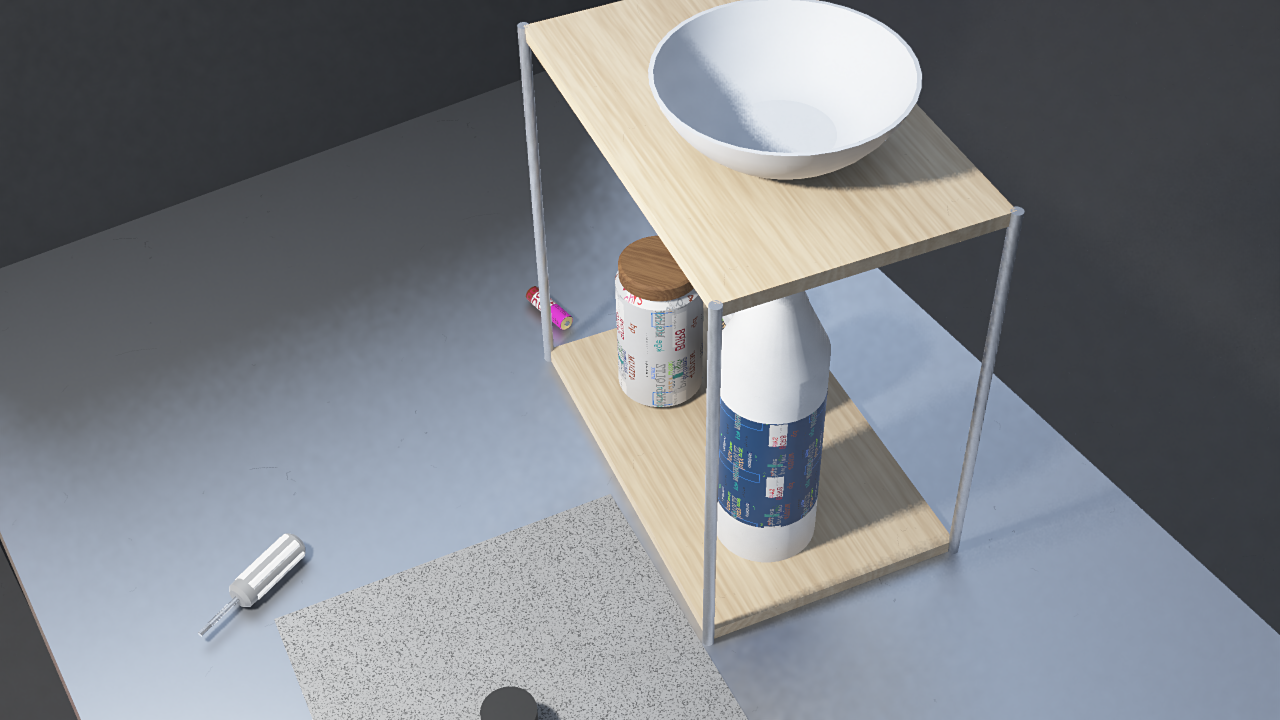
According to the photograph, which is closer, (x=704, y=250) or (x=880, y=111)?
(x=704, y=250)

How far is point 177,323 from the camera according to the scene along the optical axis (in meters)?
1.404

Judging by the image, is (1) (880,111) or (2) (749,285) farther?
(1) (880,111)

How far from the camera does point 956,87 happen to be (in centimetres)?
322.7

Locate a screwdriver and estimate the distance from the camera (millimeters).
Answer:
(262, 574), 1181 millimeters

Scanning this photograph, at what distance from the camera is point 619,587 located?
1.193m

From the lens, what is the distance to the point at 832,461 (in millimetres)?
1264

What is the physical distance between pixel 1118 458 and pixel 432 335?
1.476 m

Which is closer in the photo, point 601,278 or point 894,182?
point 894,182

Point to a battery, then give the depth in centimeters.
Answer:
[556,309], 138.7 centimeters

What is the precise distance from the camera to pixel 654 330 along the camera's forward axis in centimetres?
124.0

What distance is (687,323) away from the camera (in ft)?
4.084

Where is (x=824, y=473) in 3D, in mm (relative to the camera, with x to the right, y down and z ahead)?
(143, 88, 1255)

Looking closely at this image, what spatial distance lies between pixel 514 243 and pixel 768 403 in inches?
18.25

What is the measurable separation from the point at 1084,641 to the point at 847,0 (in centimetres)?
250.1

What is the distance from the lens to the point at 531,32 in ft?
3.699

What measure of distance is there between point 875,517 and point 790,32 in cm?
37.8

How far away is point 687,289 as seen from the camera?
122.5 cm

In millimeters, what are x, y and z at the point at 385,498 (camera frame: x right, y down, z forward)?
(-198, 108, 1259)
